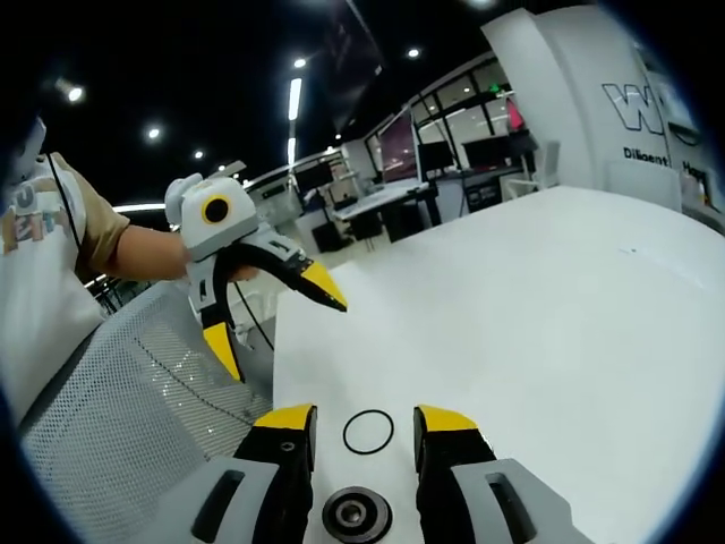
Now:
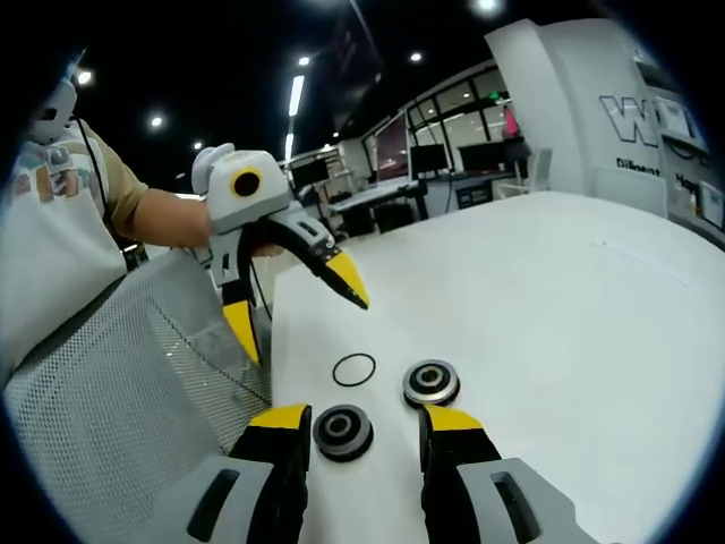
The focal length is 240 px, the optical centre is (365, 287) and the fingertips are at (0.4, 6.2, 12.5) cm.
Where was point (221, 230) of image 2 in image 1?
[197, 258]
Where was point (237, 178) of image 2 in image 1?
[207, 206]
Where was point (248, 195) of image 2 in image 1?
[219, 221]
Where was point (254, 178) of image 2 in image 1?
[223, 204]
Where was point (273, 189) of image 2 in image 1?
[242, 213]
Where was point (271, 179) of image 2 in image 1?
[239, 203]
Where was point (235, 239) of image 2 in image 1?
[210, 265]
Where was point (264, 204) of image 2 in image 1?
[235, 228]
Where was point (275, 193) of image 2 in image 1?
[245, 216]
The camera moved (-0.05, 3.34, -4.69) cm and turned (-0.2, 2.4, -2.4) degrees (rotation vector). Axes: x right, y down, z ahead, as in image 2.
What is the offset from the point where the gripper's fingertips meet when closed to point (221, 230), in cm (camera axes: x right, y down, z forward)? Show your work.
Same point in image 1: (197, 258)
Lens distortion: too large to triangulate
Depth by eye ≈ 18.8 cm
Right of the camera ≈ -13.3 cm
Down from the camera ≈ -5.3 cm
Offset = (right, down, depth) − fingertips = (-13.3, -5.3, 18.8) − (0.4, 6.2, 12.5) = (-13.7, -11.5, 6.3) cm
Would the fingertips close on that exact spot? no
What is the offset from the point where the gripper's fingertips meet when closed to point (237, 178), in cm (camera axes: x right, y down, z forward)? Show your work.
Same point in image 1: (207, 206)
Lens distortion: too large to triangulate
Depth by eye ≈ 16.2 cm
Right of the camera ≈ -10.5 cm
Down from the camera ≈ -9.0 cm
Offset = (right, down, depth) − fingertips = (-10.5, -9.0, 16.2) − (0.4, 6.2, 12.5) = (-10.9, -15.2, 3.7) cm
Would the fingertips close on that exact spot? no
